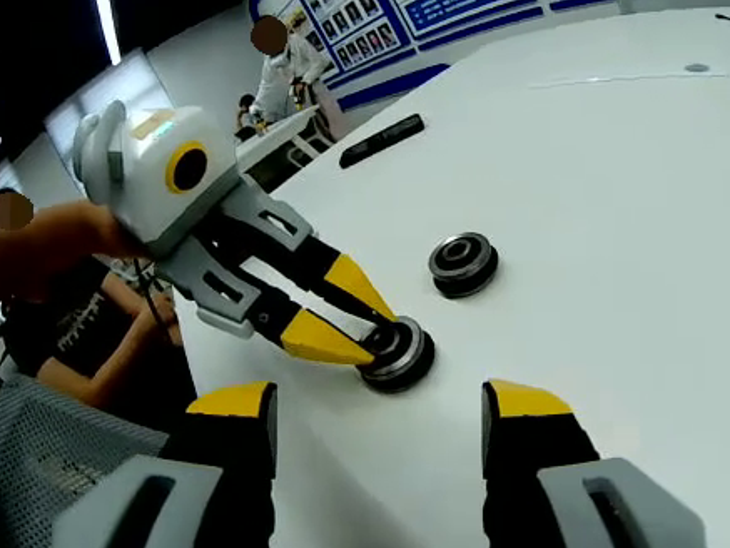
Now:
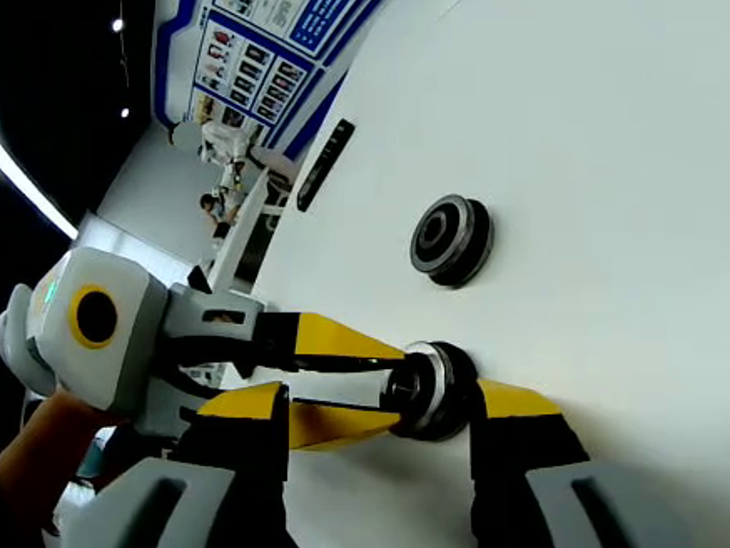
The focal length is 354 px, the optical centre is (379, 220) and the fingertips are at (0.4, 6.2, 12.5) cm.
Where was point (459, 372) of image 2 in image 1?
[424, 352]
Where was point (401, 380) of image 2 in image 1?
[383, 334]
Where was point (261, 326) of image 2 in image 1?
[305, 245]
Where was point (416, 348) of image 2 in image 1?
[405, 320]
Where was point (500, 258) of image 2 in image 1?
[491, 294]
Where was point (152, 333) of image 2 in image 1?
[211, 203]
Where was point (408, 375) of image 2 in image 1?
[390, 334]
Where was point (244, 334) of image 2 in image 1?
[289, 244]
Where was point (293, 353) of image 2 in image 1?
[321, 277]
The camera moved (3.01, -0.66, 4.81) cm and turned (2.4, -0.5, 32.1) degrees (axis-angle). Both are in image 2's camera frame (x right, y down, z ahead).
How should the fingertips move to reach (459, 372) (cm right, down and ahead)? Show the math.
In image 1: (424, 352)
Lens distortion: too large to triangulate
Depth ≈ 12.3 cm
Right of the camera ≈ 3.0 cm
Down from the camera ≈ 5.8 cm
From the fingertips = (right, down, depth) - fingertips = (3.0, 5.8, 12.3) - (0.4, 6.2, 12.5) = (2.6, -0.4, -0.2) cm
Between the fingers? maybe
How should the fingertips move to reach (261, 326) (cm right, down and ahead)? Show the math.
In image 1: (305, 245)
Lens distortion: too large to triangulate
Depth ≈ 14.9 cm
Right of the camera ≈ -5.4 cm
Down from the camera ≈ 4.8 cm
From the fingertips = (right, down, depth) - fingertips = (-5.4, 4.8, 14.9) - (0.4, 6.2, 12.5) = (-5.8, -1.4, 2.4) cm
Between the fingers? no
